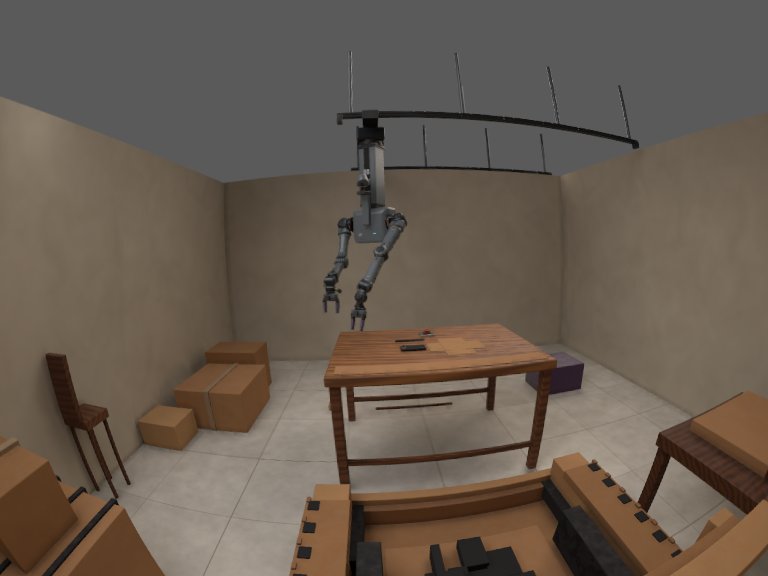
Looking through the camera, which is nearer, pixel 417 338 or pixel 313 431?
pixel 417 338

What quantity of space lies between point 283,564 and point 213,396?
1549mm

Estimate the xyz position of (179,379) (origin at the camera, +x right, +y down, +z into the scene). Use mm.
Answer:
(-1982, 887, 2724)

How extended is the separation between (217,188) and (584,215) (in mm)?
4639

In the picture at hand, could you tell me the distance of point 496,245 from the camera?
4.133 m

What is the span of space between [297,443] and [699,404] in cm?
335.8

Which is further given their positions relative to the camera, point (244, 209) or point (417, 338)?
point (244, 209)

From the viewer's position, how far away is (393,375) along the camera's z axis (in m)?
1.655

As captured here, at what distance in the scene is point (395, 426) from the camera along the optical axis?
8.312 ft

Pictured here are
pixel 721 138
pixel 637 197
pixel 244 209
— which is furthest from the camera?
pixel 244 209

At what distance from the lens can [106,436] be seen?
1.587 meters

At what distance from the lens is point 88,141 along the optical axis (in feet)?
4.840

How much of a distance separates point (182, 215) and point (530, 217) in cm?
419.8

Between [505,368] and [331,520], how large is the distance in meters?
1.151

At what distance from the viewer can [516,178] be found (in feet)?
13.239

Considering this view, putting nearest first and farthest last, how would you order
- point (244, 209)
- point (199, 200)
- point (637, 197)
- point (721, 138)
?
1. point (721, 138)
2. point (637, 197)
3. point (199, 200)
4. point (244, 209)

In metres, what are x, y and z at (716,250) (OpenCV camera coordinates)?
(2.611, -0.295, 1.668)

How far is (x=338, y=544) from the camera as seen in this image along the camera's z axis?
996 millimetres

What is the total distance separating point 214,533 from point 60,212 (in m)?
2.081

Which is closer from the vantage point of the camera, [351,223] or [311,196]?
[351,223]

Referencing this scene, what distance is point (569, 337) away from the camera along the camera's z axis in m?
4.090

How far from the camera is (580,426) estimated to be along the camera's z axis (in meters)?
2.184

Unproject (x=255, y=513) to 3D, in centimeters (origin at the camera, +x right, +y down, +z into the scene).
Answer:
(-72.8, 127.8, 148.8)
